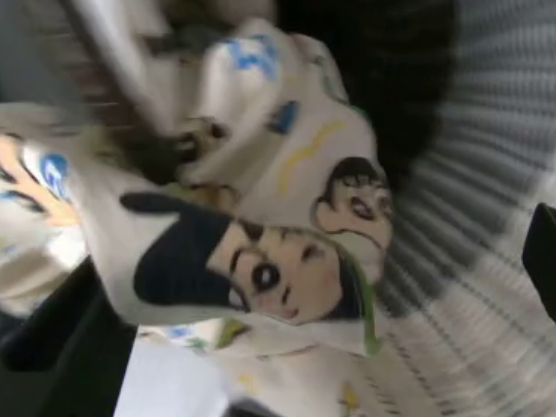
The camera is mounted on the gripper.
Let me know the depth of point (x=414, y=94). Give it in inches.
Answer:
20.8 inches.
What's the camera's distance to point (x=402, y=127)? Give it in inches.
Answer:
21.0 inches.
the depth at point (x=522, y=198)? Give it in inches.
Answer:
15.0 inches.
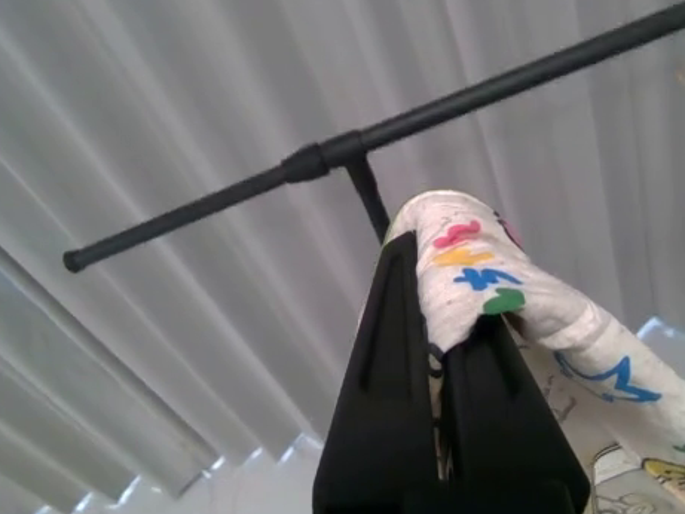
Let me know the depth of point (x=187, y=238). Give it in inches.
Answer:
48.0 inches.
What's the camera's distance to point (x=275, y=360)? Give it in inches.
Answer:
57.6 inches.
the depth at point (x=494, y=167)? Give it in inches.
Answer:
44.3 inches.
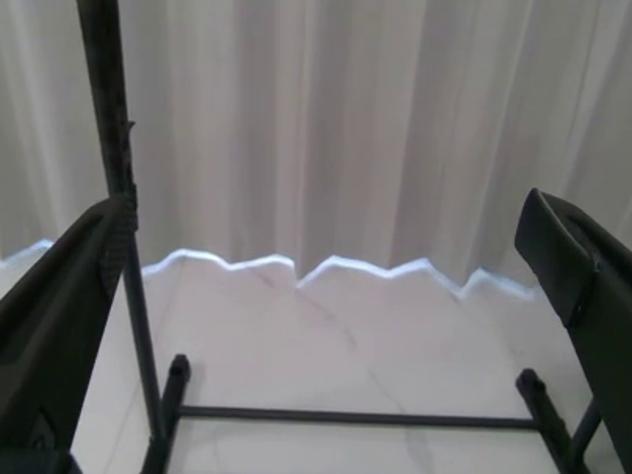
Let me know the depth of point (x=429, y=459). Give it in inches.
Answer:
36.7 inches.
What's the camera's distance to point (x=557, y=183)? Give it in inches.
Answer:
47.6 inches.
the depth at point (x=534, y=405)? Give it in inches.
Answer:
40.7 inches.
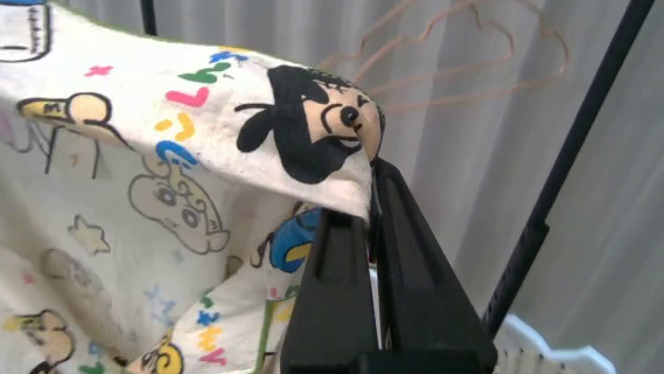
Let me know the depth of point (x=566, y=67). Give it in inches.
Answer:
35.8 inches.
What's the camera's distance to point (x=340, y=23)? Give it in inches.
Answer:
43.1 inches.
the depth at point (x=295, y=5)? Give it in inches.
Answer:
44.1 inches.
